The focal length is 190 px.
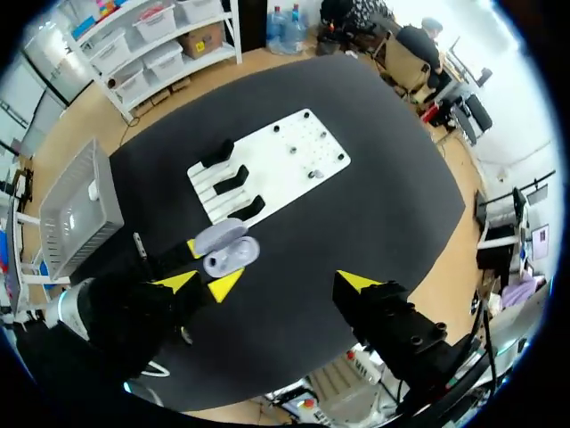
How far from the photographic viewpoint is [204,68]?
4.383ft

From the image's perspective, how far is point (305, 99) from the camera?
397mm

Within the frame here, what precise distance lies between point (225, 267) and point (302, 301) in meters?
0.215

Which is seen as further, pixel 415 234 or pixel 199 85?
pixel 199 85

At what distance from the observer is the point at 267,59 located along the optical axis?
4.592 feet

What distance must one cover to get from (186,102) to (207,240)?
61.89 inches

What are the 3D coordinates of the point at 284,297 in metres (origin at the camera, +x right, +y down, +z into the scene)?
(0.019, 0.157, 0.306)

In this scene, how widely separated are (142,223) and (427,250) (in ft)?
2.138

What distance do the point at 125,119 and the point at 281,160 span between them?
179.4cm

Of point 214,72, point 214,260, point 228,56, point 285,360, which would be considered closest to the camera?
point 214,260

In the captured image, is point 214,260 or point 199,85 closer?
point 214,260

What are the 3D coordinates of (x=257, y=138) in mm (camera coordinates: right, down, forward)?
(-32, -139, 358)

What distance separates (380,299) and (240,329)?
0.308 meters

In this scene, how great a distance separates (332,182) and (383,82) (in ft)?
1.529

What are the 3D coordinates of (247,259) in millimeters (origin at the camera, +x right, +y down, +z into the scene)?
(-22, 42, 152)

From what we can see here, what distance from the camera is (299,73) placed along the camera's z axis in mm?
418

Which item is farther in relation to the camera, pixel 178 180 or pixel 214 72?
pixel 214 72

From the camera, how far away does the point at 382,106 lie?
1.380ft

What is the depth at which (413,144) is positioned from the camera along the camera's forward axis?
402mm

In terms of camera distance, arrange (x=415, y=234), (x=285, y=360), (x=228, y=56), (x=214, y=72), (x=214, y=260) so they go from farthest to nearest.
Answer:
(x=214, y=72), (x=228, y=56), (x=415, y=234), (x=285, y=360), (x=214, y=260)

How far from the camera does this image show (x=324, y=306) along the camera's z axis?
305mm

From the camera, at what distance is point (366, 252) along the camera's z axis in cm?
33.1

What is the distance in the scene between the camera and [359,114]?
1.318 ft
